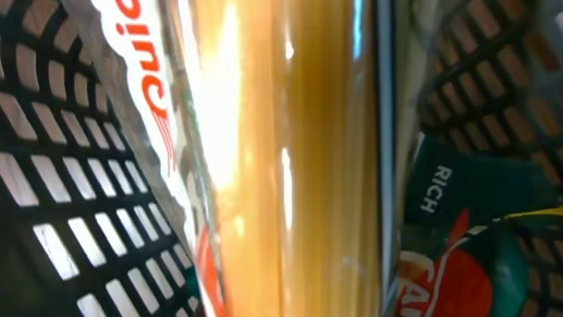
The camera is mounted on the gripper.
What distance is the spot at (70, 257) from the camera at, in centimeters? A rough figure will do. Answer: 18 cm.
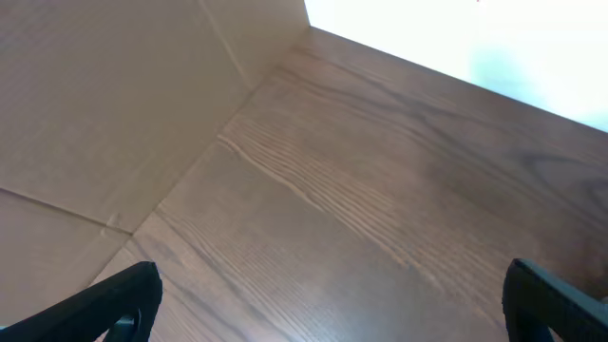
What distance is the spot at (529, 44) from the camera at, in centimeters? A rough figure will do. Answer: 45 cm.
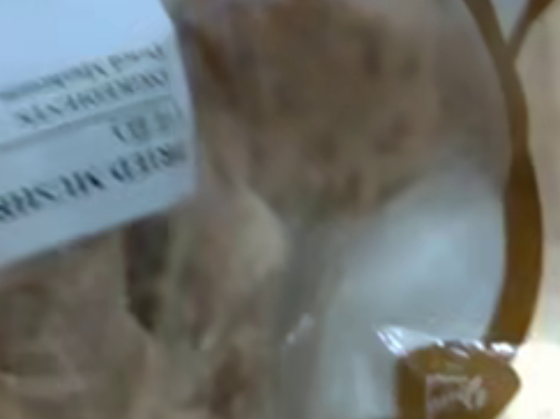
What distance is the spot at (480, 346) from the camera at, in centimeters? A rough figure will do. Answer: 14 cm.
